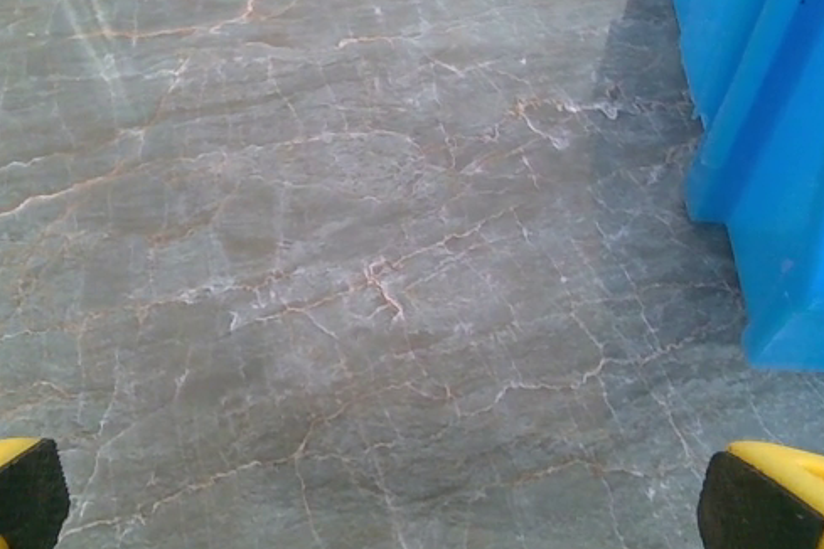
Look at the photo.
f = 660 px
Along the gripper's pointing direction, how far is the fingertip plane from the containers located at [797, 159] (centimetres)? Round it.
7
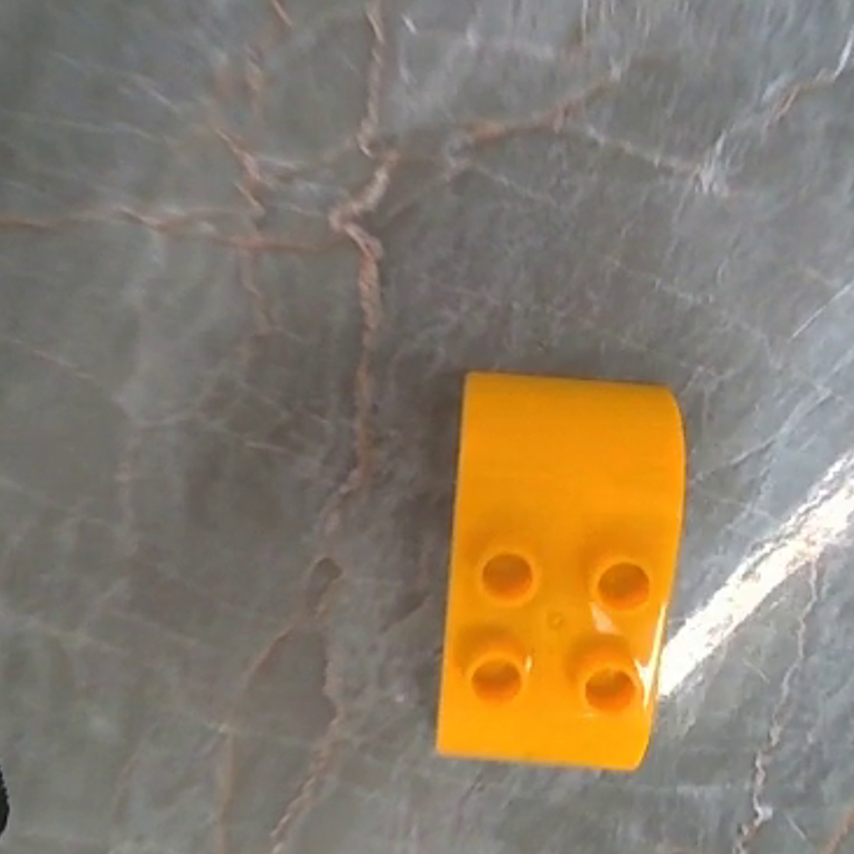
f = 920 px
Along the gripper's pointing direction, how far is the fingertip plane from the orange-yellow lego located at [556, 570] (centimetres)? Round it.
4
